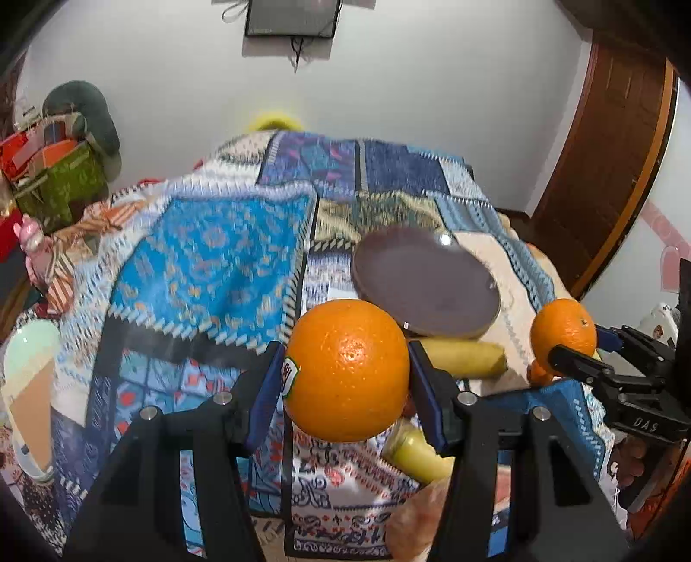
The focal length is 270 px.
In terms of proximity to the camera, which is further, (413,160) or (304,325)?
(413,160)

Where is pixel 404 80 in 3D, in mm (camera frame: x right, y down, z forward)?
(302, -1027, 1070)

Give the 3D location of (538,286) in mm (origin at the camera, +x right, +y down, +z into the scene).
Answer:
(322, 13, 360)

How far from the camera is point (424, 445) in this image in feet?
0.52

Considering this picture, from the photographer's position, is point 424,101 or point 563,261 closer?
point 424,101

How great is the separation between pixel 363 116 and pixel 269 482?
1.45 m

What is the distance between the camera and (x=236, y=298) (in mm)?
256

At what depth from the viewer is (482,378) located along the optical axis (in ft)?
0.77

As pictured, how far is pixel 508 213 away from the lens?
6.316 feet

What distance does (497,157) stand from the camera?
1.51 m

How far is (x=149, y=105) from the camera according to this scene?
0.82 m

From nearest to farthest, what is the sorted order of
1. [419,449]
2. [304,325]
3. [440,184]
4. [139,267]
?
1. [304,325]
2. [419,449]
3. [139,267]
4. [440,184]

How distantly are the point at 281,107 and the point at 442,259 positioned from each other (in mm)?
1168

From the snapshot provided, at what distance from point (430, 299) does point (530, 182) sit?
2.21 m

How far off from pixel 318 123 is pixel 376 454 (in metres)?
1.37

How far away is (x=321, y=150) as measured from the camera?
21.67 inches

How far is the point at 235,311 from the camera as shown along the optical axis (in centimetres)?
24.8

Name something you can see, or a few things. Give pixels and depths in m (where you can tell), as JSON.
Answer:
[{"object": "brown door", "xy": [604, 173]}, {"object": "long yellow fruit", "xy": [462, 359], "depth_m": 0.222}, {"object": "large orange", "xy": [347, 370], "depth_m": 0.088}, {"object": "patchwork cloth", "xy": [207, 260], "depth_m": 0.263}]
